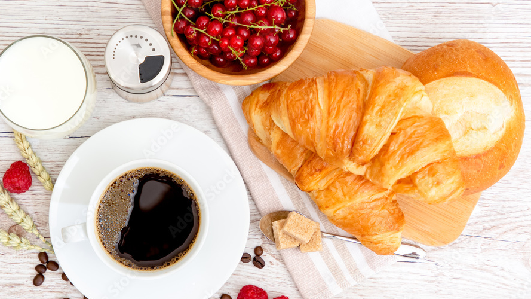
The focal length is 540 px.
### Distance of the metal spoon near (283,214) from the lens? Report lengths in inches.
~17.4 in

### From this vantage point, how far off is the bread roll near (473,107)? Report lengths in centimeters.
~37.9 cm

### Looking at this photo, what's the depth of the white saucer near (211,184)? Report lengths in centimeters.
~42.1 cm

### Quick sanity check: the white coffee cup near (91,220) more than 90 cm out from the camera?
no

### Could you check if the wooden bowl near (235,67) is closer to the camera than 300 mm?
no

